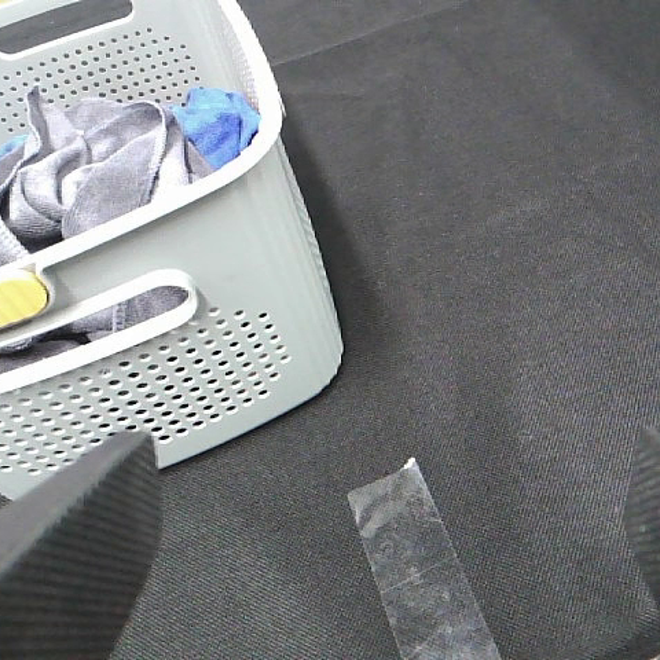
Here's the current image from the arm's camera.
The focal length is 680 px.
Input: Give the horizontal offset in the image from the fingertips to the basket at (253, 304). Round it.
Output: Left by 7 centimetres
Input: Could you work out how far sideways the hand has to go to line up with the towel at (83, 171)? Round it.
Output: Left by 20 centimetres
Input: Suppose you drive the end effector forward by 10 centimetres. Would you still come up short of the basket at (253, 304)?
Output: Yes
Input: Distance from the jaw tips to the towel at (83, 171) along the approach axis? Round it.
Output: 35 centimetres
